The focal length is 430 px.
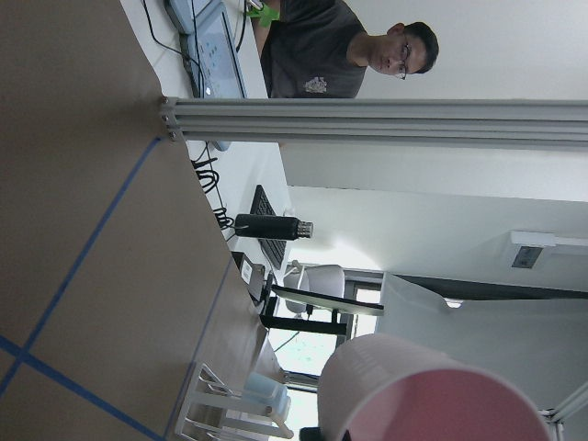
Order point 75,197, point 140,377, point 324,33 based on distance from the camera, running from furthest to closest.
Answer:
1. point 324,33
2. point 140,377
3. point 75,197

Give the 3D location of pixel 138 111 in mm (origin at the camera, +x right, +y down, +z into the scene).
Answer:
(-217, -155, 594)

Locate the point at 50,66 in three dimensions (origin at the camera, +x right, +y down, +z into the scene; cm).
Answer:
(-25.5, -16.4, 44.5)

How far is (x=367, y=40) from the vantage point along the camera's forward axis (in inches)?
64.20

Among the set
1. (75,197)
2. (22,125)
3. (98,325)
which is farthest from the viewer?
(98,325)

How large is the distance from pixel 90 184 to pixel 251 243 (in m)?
0.901

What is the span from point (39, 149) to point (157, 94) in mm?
235

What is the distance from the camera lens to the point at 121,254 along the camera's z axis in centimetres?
58.6

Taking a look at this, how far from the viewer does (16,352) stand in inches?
16.98

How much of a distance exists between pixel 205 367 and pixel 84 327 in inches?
15.43

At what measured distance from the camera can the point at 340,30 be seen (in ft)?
5.305

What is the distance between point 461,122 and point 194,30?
0.594 metres

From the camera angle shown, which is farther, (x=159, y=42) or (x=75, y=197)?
(x=159, y=42)

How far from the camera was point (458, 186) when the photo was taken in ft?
8.008

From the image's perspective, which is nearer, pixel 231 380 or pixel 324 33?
pixel 231 380

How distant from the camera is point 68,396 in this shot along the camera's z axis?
1.661 ft

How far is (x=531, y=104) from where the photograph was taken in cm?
52.0

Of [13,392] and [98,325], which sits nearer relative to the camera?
[13,392]

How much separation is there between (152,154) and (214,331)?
1.443 ft

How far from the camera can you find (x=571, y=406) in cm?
122.4

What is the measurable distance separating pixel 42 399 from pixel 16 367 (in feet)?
0.195

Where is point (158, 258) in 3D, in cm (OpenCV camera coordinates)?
(-21.5, 5.6, 67.5)

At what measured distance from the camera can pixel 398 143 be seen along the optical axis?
0.597m
